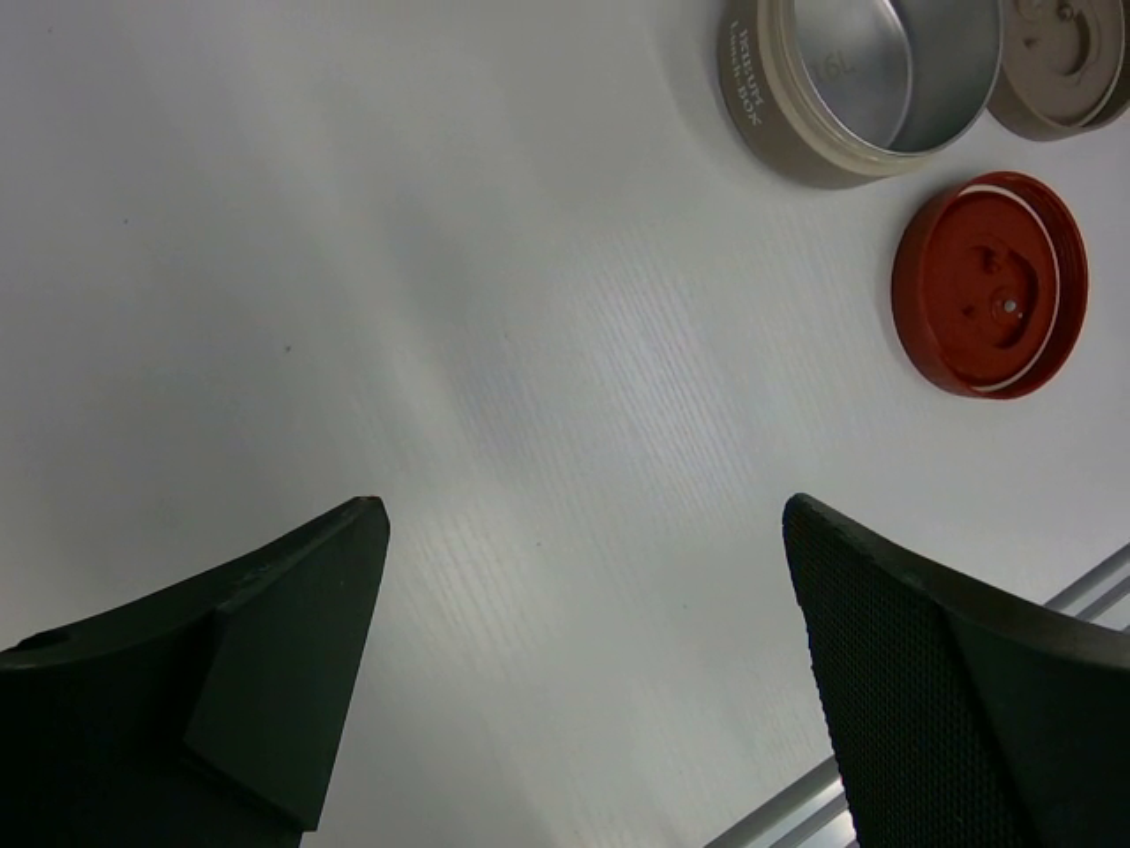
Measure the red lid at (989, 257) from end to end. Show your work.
Physical span ≈ 11.5 cm
Endpoints: (989, 175), (989, 396)
Span in the image = 396 - 175 = 221 px
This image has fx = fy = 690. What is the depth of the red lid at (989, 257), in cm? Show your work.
Depth = focal length * physical span / span in the image = 690 * 11.5 / 221 = 35.9 cm
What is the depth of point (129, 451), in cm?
25.0
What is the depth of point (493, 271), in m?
0.29
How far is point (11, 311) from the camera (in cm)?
23.6
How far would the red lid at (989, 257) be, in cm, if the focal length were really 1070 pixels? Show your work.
Depth = focal length * physical span / span in the image = 1070 * 11.5 / 221 = 55.7 cm
